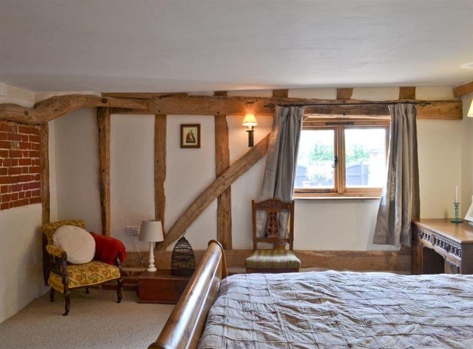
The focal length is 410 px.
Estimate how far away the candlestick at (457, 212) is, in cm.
408.2
